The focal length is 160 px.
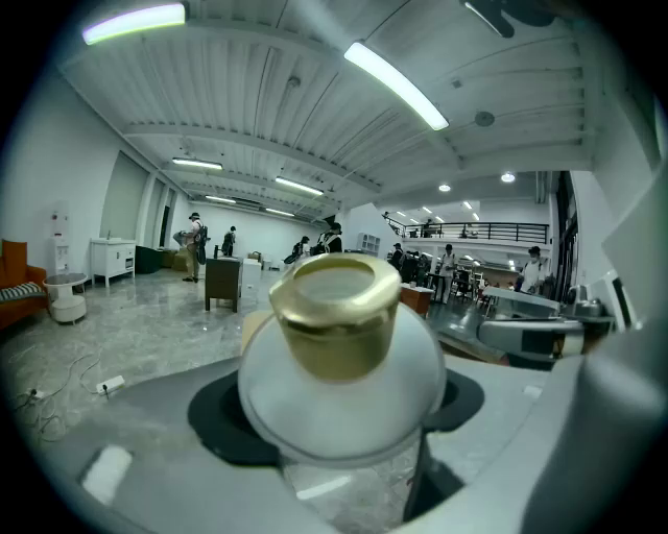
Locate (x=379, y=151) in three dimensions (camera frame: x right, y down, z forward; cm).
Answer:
(67.1, -191.3, 213.7)

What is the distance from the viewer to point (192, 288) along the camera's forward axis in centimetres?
244.9

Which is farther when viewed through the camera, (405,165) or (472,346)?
(405,165)

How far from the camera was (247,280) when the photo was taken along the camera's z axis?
332.2cm

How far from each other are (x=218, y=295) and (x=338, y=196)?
3.87 metres

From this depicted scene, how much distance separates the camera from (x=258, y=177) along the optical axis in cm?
360.2

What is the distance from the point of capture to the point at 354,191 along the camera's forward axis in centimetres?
377.2

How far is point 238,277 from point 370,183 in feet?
10.19

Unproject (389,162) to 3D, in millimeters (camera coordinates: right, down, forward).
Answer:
(908, -1888, 2350)

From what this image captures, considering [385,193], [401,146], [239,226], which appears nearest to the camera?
[401,146]

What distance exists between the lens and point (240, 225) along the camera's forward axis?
5.09 meters

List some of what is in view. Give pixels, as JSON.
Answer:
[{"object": "container", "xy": [341, 389]}]

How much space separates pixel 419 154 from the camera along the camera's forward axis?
6.417 feet

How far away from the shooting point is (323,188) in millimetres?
3876

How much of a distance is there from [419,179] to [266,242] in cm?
513.0

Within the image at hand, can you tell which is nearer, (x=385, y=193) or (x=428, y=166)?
(x=428, y=166)

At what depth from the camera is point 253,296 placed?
2.84 metres

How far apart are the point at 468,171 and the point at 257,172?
14.236ft
